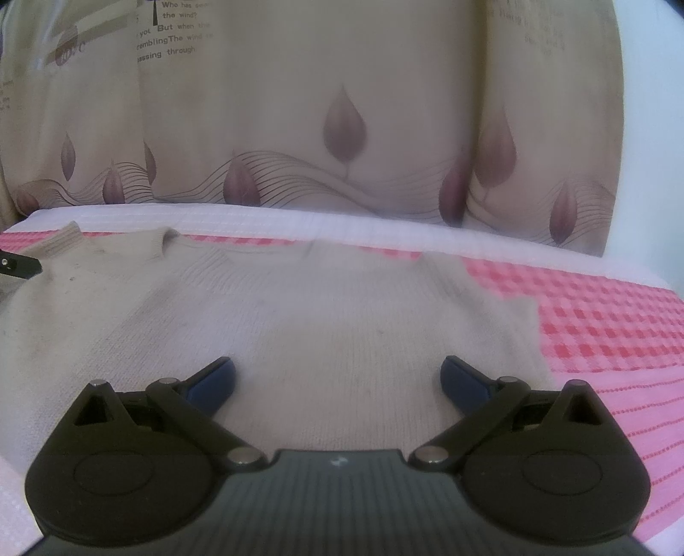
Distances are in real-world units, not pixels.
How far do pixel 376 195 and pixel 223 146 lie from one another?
8.96 inches

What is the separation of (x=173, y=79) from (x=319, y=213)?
1.049 feet

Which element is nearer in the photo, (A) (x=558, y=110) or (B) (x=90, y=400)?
(B) (x=90, y=400)

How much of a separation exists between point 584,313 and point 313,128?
14.79 inches

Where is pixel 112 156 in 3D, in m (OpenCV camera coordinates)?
(-0.421, -0.246, 0.418)

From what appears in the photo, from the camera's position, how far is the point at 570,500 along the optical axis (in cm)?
3.6

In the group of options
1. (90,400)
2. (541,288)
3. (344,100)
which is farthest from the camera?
(344,100)

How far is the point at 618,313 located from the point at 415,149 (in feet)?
1.01

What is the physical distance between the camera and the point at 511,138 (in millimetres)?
310

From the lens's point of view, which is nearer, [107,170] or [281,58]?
[281,58]

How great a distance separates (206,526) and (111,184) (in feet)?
2.06

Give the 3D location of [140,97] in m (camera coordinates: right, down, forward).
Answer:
(-0.337, -0.320, 0.365)

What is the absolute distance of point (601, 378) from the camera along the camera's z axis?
6.79 inches

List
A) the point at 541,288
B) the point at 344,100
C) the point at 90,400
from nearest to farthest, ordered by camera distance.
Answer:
the point at 90,400
the point at 541,288
the point at 344,100

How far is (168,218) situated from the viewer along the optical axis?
0.43 metres

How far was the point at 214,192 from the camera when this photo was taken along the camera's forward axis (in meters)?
0.43

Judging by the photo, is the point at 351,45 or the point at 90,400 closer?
the point at 90,400

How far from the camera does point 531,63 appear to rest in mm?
248

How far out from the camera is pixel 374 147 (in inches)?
14.75

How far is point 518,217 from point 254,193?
359mm

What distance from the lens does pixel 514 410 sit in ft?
0.23

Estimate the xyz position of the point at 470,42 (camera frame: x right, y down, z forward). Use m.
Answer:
(0.153, -0.312, 0.282)

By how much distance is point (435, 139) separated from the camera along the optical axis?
1.171 feet
